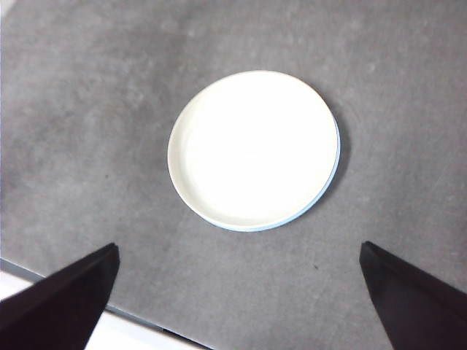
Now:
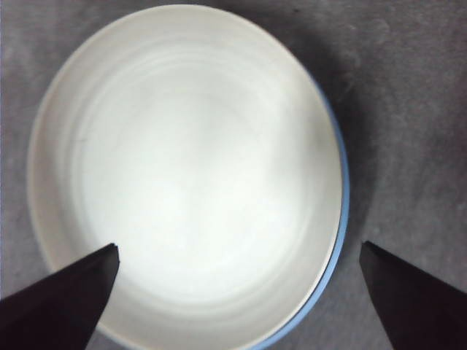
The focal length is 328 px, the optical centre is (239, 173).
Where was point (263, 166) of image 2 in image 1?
[295, 146]
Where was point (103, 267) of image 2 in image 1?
on the gripper
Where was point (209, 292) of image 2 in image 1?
[261, 210]
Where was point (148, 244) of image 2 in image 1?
[225, 188]
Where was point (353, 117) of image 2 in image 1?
[340, 124]
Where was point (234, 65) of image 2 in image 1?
[283, 101]
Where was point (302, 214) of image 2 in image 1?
[315, 167]
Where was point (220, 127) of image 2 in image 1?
[273, 129]
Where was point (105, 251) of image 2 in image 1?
on the gripper
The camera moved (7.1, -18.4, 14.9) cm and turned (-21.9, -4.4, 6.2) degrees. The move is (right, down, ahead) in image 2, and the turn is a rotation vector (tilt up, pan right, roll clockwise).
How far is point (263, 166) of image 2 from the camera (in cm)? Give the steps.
In image 1: (295, 146)
Lens distortion: small
With the camera's turn undone = (295, 146) rotated by (21.9, 4.4, -6.2) degrees = (319, -2)
Parallax in y = -2 − 166 = -168 px
Pixels from centre = -2 − 173 = -175 px
Depth = (focal length × move down − pixels from centre × move ahead) / parallax = (328 × (-18.4) − (-175) × 14.9) / (-168) = (-6035.2 − (-2607.5)) / (-168) = -3427.7 / (-168) = 20.4 cm
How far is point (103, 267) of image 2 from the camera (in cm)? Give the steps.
In image 1: it moves with the camera, so can't triangulate
Estimated depth ≈ 11.0 cm
